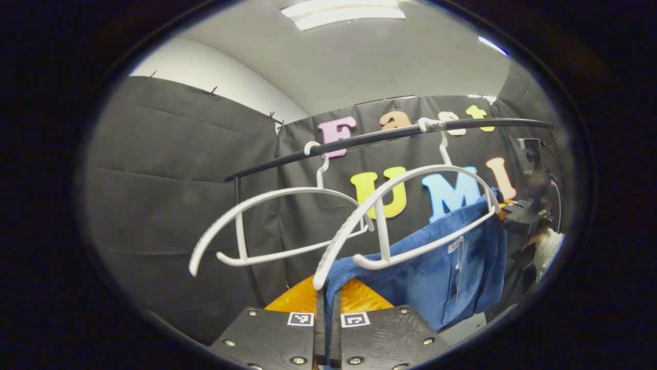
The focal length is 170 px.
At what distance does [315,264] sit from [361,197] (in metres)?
0.545

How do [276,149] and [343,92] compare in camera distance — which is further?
[343,92]

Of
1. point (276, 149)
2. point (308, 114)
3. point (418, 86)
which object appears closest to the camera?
point (276, 149)

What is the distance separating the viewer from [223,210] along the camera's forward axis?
769mm

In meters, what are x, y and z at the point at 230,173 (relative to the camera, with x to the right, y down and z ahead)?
(-0.588, -0.096, 0.861)

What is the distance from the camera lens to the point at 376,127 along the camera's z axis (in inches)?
39.45

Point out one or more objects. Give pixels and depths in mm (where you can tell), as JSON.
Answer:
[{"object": "blue ribbed garment", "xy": [436, 267]}, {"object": "white hanger", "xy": [410, 205]}, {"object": "black rail", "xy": [380, 137], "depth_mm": 242}]

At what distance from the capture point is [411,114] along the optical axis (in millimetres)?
914

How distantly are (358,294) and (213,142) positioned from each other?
1.072 metres

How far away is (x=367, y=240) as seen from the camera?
33.11 inches

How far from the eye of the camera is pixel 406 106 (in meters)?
0.942

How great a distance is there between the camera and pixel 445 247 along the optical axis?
0.489ft

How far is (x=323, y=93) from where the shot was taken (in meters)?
2.174

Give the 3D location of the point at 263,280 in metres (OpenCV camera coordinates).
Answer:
(-0.411, 0.669, 0.826)

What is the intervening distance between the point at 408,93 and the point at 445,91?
668mm

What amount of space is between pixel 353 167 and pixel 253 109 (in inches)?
39.25

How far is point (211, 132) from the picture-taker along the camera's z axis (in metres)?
0.775
